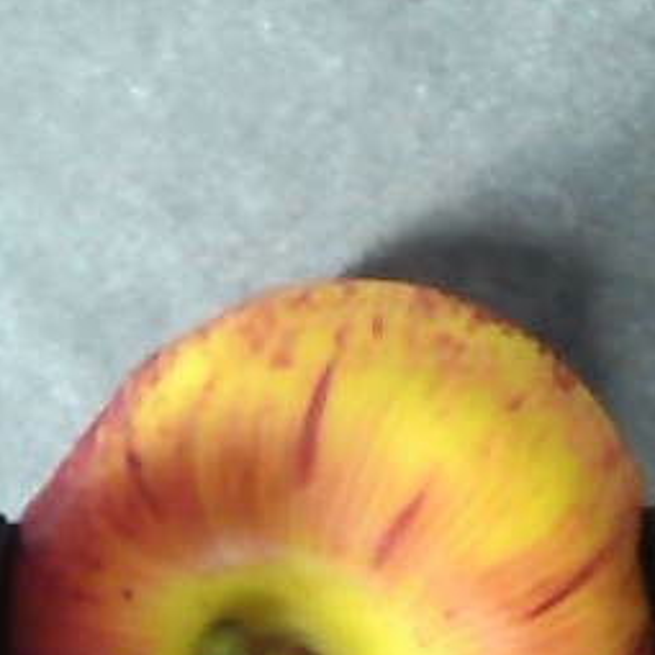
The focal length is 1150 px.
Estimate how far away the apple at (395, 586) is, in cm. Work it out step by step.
Actual size ≈ 5.8 cm
Edge pixels: (14, 586), (643, 586)
Size in the image = 643 - 14 = 629 px
Distance from the camera = focal length × actual size / size in the image = 1150 × 5.8 / 629 = 10.6 cm
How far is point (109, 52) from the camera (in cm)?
15.9
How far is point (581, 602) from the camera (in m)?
0.099
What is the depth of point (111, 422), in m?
0.110
